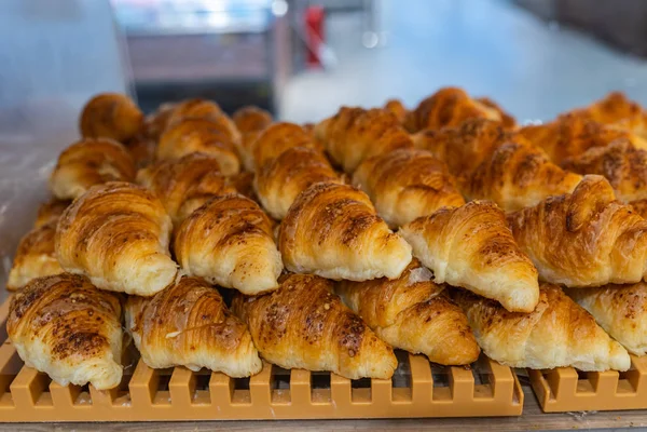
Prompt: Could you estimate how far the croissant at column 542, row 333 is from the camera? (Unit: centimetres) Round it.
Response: 57

